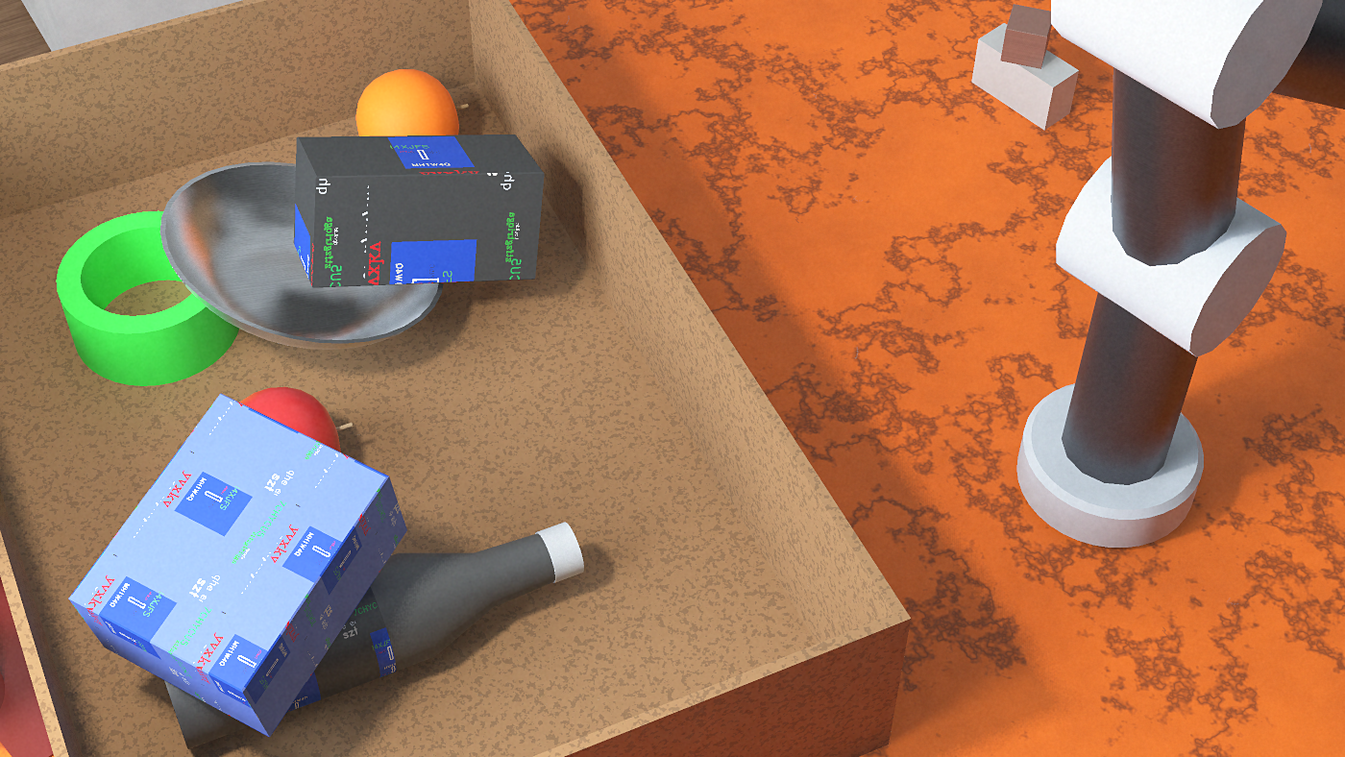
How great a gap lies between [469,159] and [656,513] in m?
0.241

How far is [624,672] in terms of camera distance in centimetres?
109.2

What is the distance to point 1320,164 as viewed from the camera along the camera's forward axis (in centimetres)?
137.0

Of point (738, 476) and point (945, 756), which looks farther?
point (738, 476)

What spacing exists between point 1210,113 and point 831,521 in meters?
0.294

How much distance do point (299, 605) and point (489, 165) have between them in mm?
335

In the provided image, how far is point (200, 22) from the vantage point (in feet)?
4.190

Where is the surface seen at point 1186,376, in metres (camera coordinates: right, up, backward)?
(0.281, 0.001, -1.083)

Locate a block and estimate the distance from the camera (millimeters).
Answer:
(1024, 83), 1381 millimeters

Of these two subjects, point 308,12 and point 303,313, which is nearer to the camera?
point 303,313

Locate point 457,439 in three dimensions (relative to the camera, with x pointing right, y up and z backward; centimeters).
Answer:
(-13.0, -3.7, -119.9)

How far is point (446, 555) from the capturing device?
1082 mm

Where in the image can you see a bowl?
[264, 268]

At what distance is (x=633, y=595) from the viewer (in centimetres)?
112.6

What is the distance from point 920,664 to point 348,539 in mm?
330

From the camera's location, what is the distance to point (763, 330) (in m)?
1.264

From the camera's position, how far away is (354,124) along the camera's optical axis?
138.3 centimetres

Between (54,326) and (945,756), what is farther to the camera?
(54,326)

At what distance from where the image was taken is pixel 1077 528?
3.759ft
